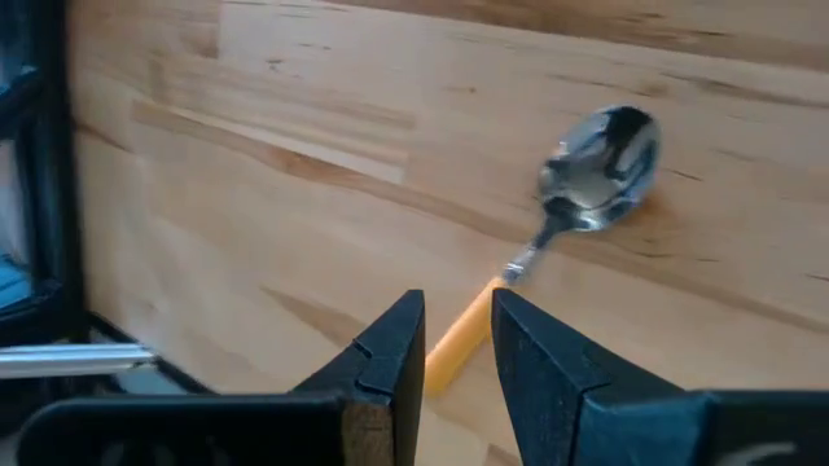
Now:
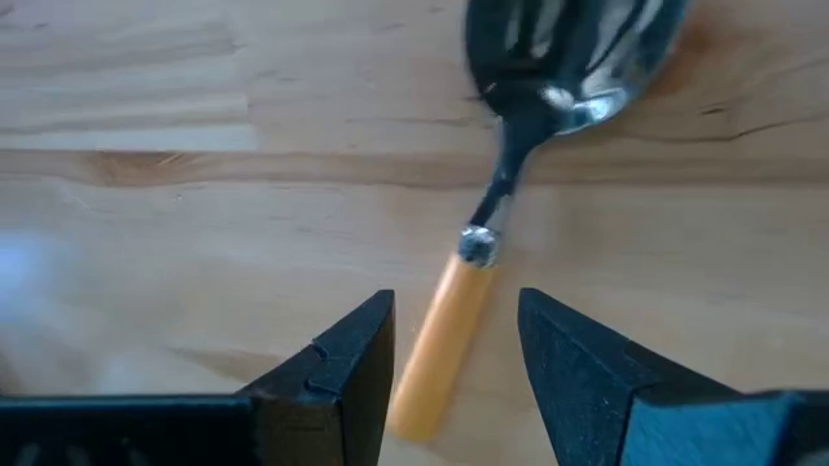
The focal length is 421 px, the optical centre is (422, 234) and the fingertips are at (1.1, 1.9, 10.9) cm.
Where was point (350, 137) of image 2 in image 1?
[458, 195]
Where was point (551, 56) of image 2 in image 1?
[581, 192]
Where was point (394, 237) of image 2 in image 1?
[461, 257]
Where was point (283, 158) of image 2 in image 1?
[412, 193]
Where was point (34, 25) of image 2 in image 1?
[293, 74]
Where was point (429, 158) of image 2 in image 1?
[497, 220]
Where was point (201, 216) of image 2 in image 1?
[341, 209]
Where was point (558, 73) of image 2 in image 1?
[582, 201]
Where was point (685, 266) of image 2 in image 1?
[621, 318]
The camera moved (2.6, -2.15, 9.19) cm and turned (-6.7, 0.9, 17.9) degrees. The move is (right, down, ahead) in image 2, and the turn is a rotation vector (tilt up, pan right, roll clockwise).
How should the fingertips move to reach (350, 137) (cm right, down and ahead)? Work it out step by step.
Match in image 1: (458, 195)
Lens distortion: small
Without the rotation = (458, 195) rotated by (6.7, -0.9, -17.9) degrees = (430, 137)
Shift in x = 430 - 350 = 80 px
Pixels from centre = 430 - 422 = 8 px
Depth = (focal length * move right - pixels from centre * move ahead) / shift = (421 * 2.6 - 8 * 9.19) / 80 = (1094.6 - 73.52) / 80 = 1021.08 / 80 = 12.8 cm
Right of the camera = (x - centre x) * depth / focal length = (350 - 422) * 12.8 / 421 = -2.2 cm
Down from the camera = (y - centre y) * depth / focal length = (137 - 234) * 12.8 / 421 = -2.9 cm
Offset = (right, down, depth) - fingertips = (-2.2, -2.9, 12.8) - (1.1, 1.9, 10.9) = (-3.3, -4.8, 1.9) cm
Would the fingertips close on that exact spot? no
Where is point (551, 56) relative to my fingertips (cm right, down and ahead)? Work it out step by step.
Match in image 1: (581, 192)
Lens distortion: small
Without the rotation = (581, 192) rotated by (6.7, -0.9, -17.9) degrees = (549, 95)
Shift in y = 95 - 56 = 39 px
Pixels from centre = 95 - 234 = -139 px
Depth = (focal length * move down - pixels from centre * move ahead) / shift = (421 * (-2.15) - (-139) * 9.19) / 39 = (-905.15 - (-1277.41)) / 39 = 372.26 / 39 = 9.5 cm
Right of the camera = (x - centre x) * depth / focal length = (551 - 422) * 9.5 / 421 = 2.9 cm
Down from the camera = (y - centre y) * depth / focal length = (56 - 234) * 9.5 / 421 = -4.0 cm
Offset = (right, down, depth) - fingertips = (2.9, -4.0, 9.5) - (1.1, 1.9, 10.9) = (1.8, -5.9, -1.4) cm
Would the fingertips close on that exact spot? no
